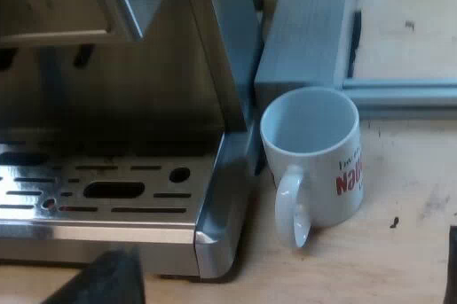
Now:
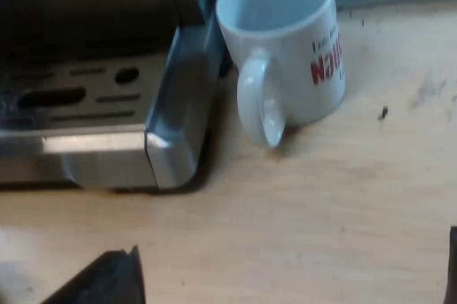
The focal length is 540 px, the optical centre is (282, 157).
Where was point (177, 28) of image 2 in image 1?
[223, 134]
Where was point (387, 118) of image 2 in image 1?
[398, 227]
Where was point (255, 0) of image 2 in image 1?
[291, 120]
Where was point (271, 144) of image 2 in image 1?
[299, 246]
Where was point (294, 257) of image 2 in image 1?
out of view
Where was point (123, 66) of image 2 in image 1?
[177, 165]
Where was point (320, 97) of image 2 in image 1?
[342, 204]
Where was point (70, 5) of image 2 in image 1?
[134, 109]
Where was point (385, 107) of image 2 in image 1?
[396, 217]
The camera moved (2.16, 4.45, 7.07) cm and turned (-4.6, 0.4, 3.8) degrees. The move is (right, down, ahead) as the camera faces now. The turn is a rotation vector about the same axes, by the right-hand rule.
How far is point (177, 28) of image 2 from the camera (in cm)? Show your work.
Same point in image 1: (223, 134)
Lens distortion: small
Corrected for the turn = (223, 134) rotated by (4.6, -0.4, -3.8) degrees = (216, 94)
Parallax in y = 94 - 28 = 66 px
Pixels from centre = 94 - 157 = -63 px
Depth = (focal length * move down - pixels from centre * move ahead) / parallax = (540 * 4.45 - (-63) * 7.07) / 66 = (2403 - (-445.41)) / 66 = 2848.41 / 66 = 43.2 cm
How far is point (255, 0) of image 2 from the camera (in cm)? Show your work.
Same point in image 1: (291, 120)
Lens distortion: small
Corrected for the turn = (291, 120) rotated by (4.6, -0.4, -3.8) degrees = (283, 76)
Parallax in y = 76 - 0 = 76 px
Pixels from centre = 76 - 157 = -81 px
Depth = (focal length * move down - pixels from centre * move ahead) / parallax = (540 * 4.45 - (-81) * 7.07) / 76 = (2403 - (-572.67)) / 76 = 2975.67 / 76 = 39.2 cm
